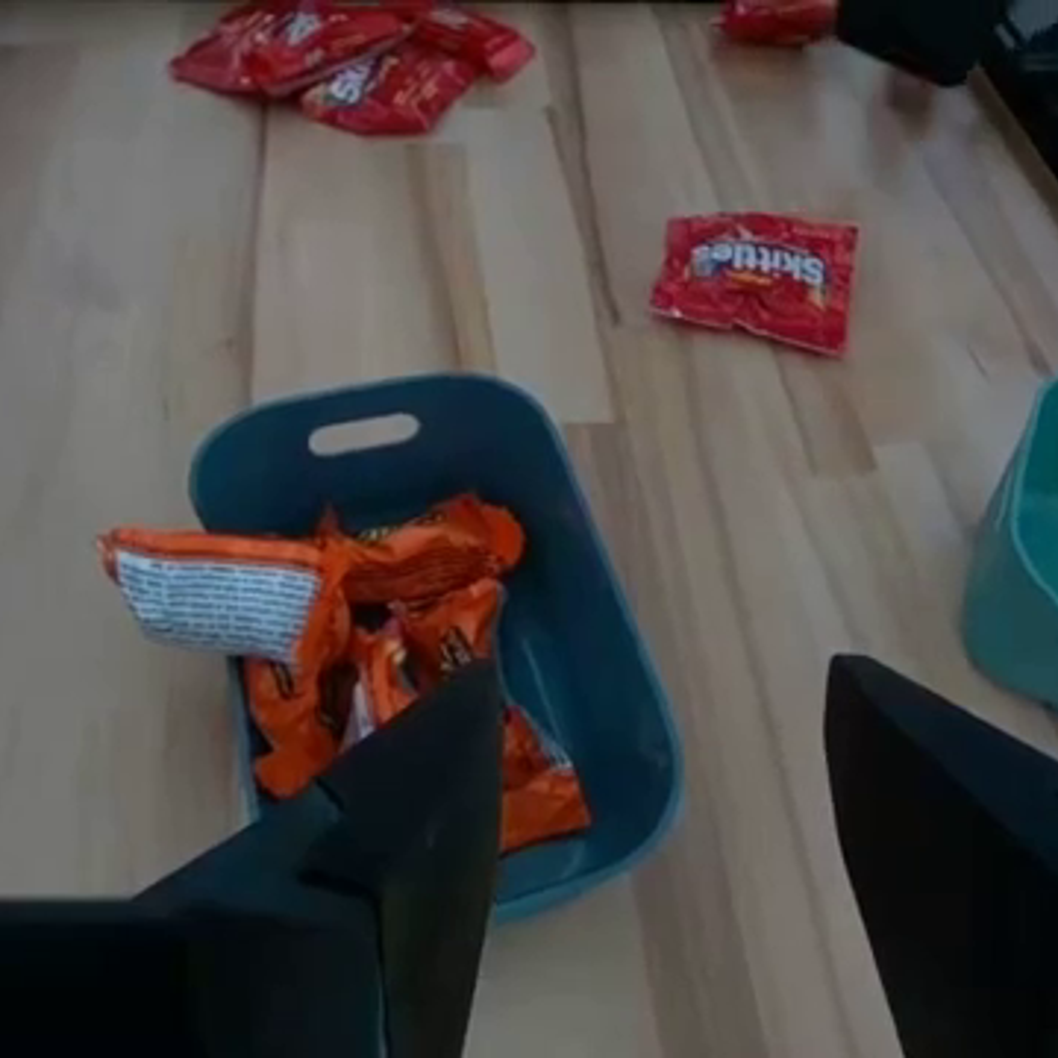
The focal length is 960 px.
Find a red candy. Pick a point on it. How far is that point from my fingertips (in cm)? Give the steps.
Where the fingertips would meet: pixel (645, 699), depth ≈ 10.9 cm
Red candy: pixel (756, 265), depth ≈ 39.9 cm
Ahead = object depth - fingertip depth = 39.9 - 10.9 = 29.0 cm
Right of the fingertips ≈ 7.4 cm
Down from the fingertips ≈ -13.1 cm
Total distance = √(ahead² + right² + down²) = √(29.0² + 7.4² + (-13.1)²) = 32.7 cm
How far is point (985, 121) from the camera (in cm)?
49.9
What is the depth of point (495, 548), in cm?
29.8
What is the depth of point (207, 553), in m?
0.246
